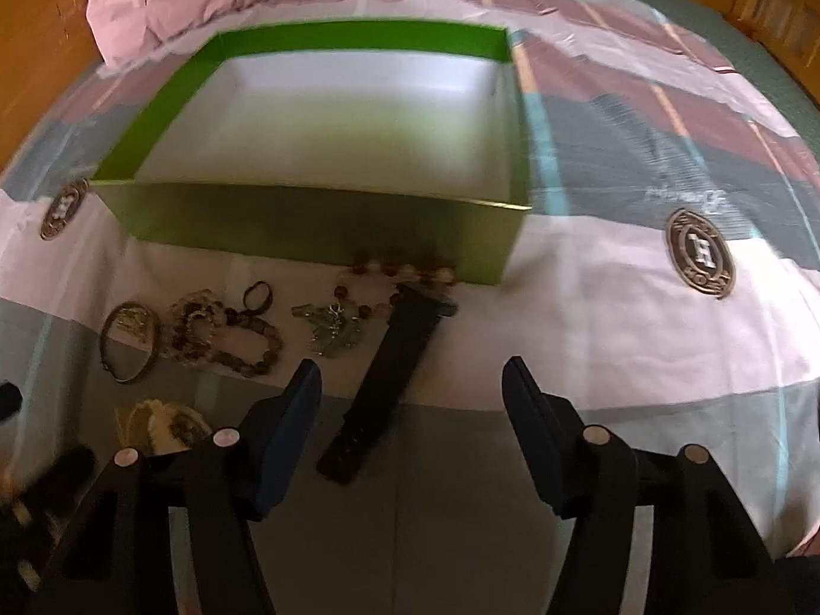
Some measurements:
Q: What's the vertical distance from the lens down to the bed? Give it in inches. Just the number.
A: 8
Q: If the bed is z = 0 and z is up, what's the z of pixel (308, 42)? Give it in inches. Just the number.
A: 2
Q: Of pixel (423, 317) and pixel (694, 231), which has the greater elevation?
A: pixel (423, 317)
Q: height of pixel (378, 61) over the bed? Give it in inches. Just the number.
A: 1
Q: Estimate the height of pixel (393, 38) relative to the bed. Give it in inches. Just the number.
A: 2
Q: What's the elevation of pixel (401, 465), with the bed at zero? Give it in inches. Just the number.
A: 0
